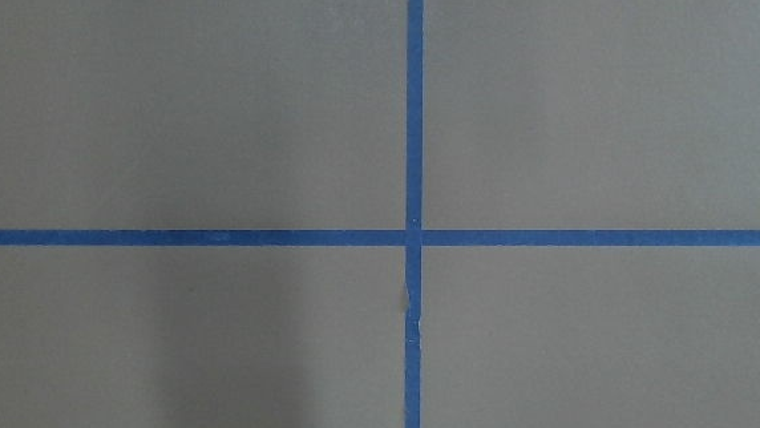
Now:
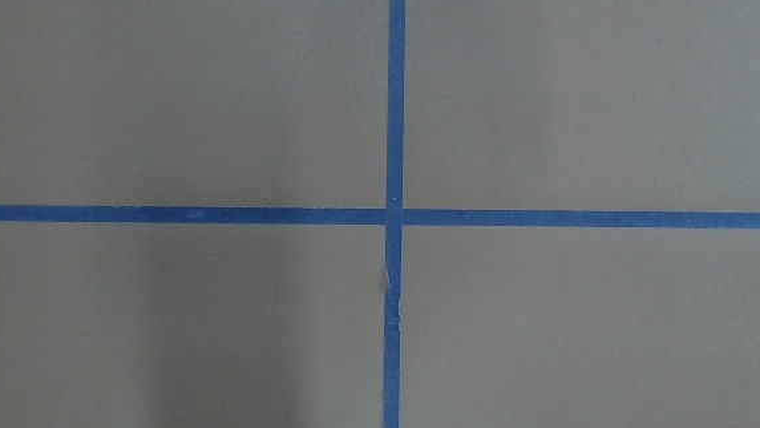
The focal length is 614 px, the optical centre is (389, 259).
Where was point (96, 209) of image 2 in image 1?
[122, 233]
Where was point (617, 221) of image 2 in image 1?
[631, 239]
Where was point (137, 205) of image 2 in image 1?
[162, 228]
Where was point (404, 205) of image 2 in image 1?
[424, 226]
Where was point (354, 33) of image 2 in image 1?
[372, 58]
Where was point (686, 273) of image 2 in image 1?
[698, 289]
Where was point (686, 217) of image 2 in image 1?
[698, 235]
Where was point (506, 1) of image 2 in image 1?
[522, 25]
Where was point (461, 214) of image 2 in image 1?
[479, 234]
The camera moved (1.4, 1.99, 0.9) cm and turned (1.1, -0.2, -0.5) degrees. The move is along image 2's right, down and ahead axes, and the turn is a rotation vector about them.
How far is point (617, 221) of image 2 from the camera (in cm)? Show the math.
In image 1: (631, 239)
Lens distortion: small
With the camera's turn undone = (631, 239) rotated by (-1.1, 0.2, 0.5) degrees = (633, 253)
Disparity in y = 253 − 221 = 32 px
Pixels from centre = 253 − 259 = -6 px
Depth = (focal length × move down − pixels from centre × move ahead) / disparity = (614 × 1.99 − (-6) × 0.9) / 32 = (1221.86 − (-5.4)) / 32 = 1227.26 / 32 = 38.4 cm
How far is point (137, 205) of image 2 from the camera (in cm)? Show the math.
In image 1: (162, 228)
Lens distortion: small
With the camera's turn undone = (162, 228) rotated by (-1.1, 0.2, 0.5) degrees = (165, 238)
Disparity in y = 238 − 205 = 33 px
Pixels from centre = 238 − 259 = -21 px
Depth = (focal length × move down − pixels from centre × move ahead) / disparity = (614 × 1.99 − (-21) × 0.9) / 33 = (1221.86 − (-18.9)) / 33 = 1240.76 / 33 = 37.6 cm
